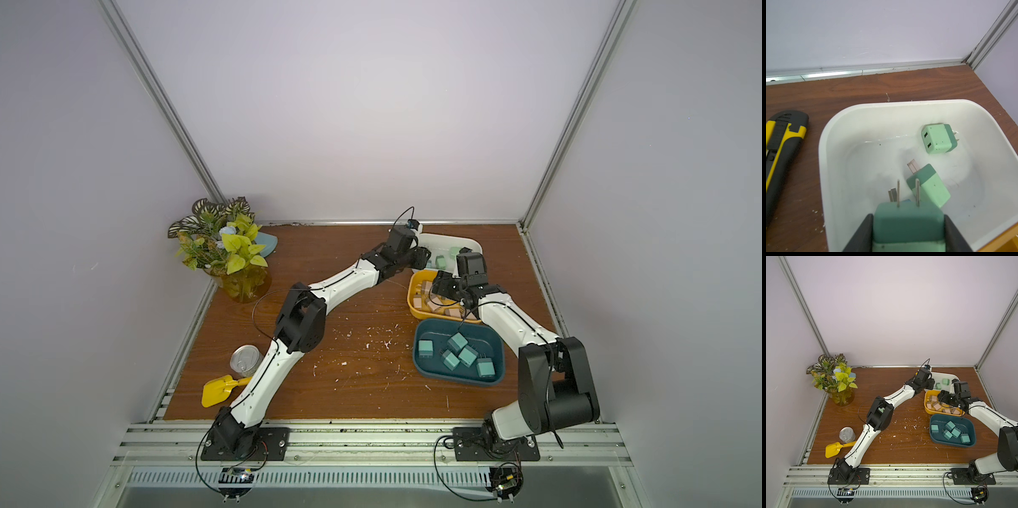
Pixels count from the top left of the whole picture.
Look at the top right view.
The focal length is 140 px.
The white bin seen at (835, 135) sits 15.0 cm from the camera.
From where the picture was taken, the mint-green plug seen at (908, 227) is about 6.9 cm away.
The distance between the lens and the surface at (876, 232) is 7.0 cm.
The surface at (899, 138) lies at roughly 22.1 cm from the camera.
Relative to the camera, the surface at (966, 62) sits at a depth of 44.9 cm.
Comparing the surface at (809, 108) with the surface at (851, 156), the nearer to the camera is the surface at (851, 156).
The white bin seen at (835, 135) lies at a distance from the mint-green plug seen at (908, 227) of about 11.1 cm.
